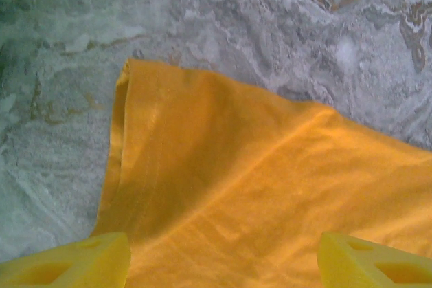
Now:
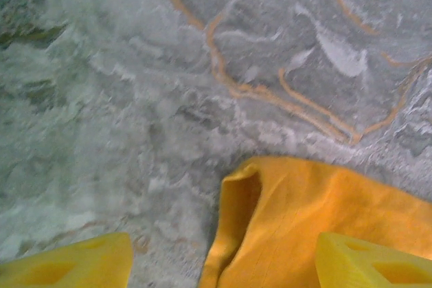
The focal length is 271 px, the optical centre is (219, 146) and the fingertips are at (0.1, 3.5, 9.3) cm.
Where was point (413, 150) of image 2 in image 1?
[376, 24]
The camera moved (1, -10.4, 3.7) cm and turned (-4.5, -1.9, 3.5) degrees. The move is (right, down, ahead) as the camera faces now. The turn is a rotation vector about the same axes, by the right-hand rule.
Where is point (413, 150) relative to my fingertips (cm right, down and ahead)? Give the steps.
Same point in image 1: (376, 24)
Lens distortion: small
Without the rotation = (376, 24) rotated by (4.5, 1.9, -3.5) degrees = (386, -16)
Disparity in y = -16 - 150 = -166 px
Pixels from centre = -16 - 146 = -162 px
Depth = (focal length × move down - pixels from centre × move ahead) / disparity = (271 × (-10.4) - (-162) × 3.7) / (-166) = (-2818.4 - (-599.4)) / (-166) = -2219 / (-166) = 13.4 cm
Right of the camera ≈ 9.8 cm
Down from the camera ≈ 0.2 cm
Offset = (right, down, depth) - fingertips = (9.8, 0.2, 13.4) - (0.1, 3.5, 9.3) = (9.7, -3.3, 4.1) cm
Would the fingertips close on that exact spot? no
